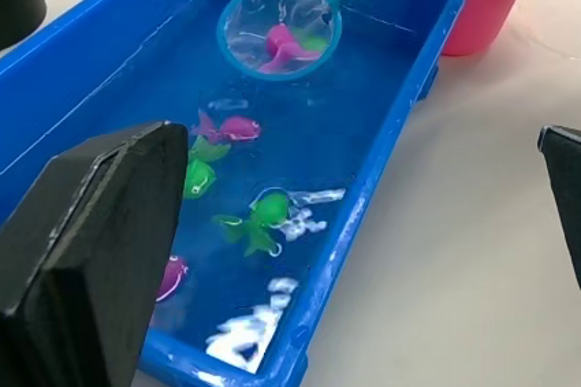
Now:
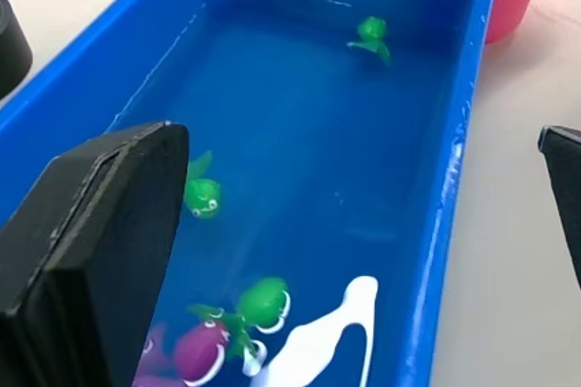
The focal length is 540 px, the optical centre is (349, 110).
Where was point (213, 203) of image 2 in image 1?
hidden
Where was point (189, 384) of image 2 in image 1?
hidden
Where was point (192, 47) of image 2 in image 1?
[188, 22]
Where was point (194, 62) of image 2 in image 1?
[189, 36]
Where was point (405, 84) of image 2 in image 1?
[374, 81]
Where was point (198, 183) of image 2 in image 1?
hidden
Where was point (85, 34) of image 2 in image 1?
out of view
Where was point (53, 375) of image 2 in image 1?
on the gripper
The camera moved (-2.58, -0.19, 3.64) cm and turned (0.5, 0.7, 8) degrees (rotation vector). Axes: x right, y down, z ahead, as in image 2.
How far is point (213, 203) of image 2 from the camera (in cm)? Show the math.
In image 1: hidden, so can't triangulate
Depth by eye ≈ 25.4 cm
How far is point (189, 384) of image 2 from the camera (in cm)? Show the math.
In image 1: hidden, so can't triangulate
Depth by eye ≈ 19.2 cm
